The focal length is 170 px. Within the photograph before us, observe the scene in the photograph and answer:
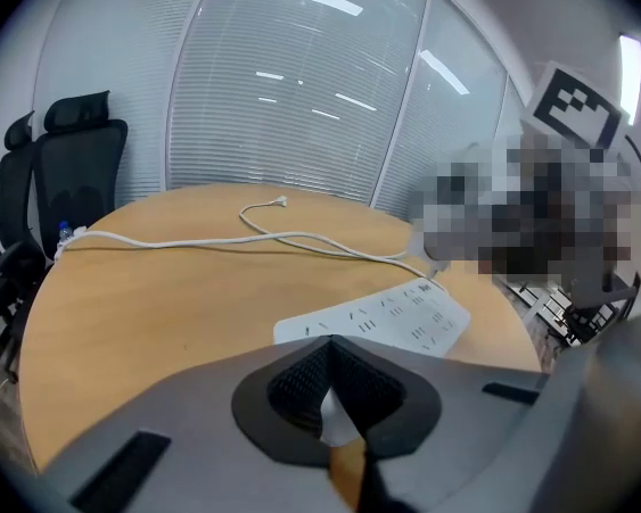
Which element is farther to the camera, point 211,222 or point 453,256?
point 211,222

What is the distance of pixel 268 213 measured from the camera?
0.392 meters

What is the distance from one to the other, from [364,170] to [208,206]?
770mm

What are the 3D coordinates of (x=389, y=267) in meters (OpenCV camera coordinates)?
(0.119, 0.020, 0.279)

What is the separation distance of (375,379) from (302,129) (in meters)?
0.864

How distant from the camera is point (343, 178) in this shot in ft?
2.731

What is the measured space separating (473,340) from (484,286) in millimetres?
236

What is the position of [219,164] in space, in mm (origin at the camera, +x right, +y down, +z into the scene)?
(-451, -404, 643)

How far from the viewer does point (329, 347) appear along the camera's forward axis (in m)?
0.097

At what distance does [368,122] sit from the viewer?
0.693 metres

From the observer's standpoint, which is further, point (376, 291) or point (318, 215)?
point (318, 215)

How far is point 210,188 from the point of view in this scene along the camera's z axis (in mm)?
515

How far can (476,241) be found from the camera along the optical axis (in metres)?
0.100

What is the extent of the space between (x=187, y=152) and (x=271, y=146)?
0.376m

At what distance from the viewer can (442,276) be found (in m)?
0.286

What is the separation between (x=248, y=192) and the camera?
54.0 cm

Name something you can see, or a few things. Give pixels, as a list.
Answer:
- strip [381, 316]

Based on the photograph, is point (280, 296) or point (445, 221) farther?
point (280, 296)
